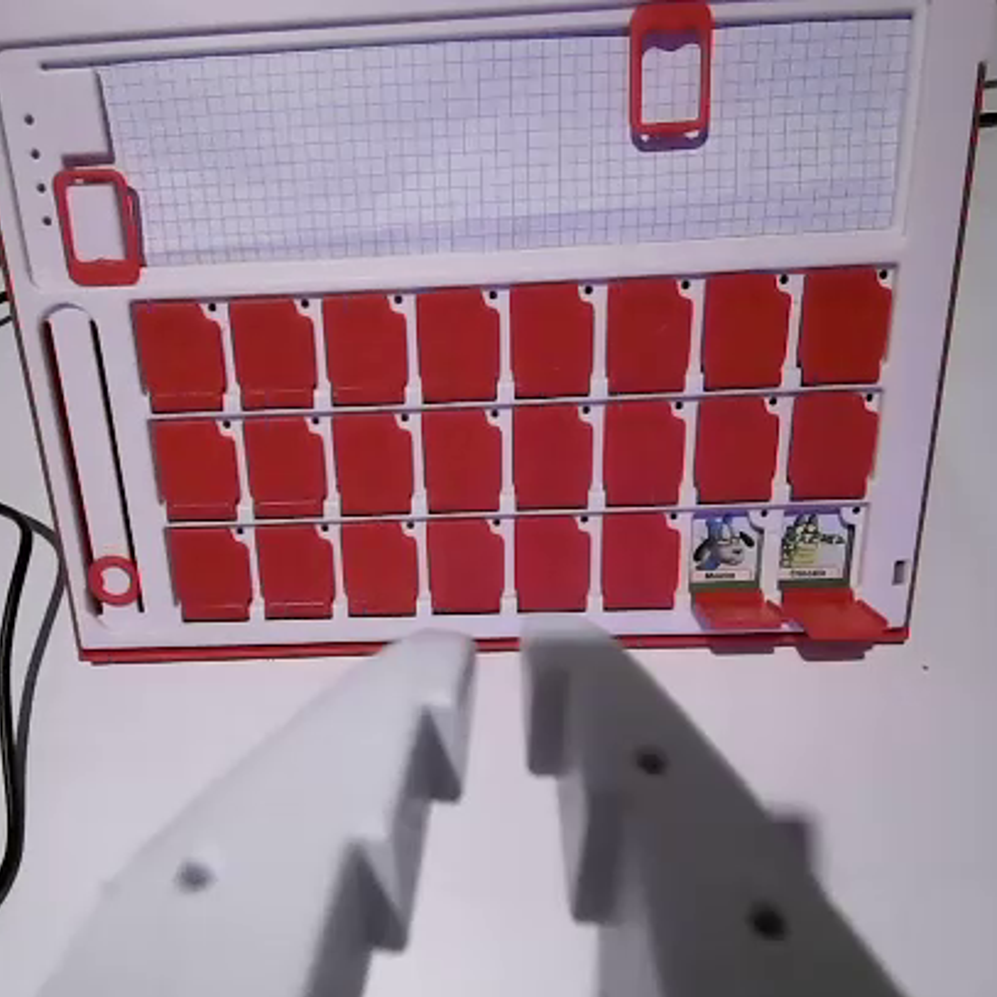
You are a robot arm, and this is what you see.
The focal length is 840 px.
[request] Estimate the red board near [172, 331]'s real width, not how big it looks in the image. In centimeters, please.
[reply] 2.8
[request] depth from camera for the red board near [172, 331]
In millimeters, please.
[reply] 282
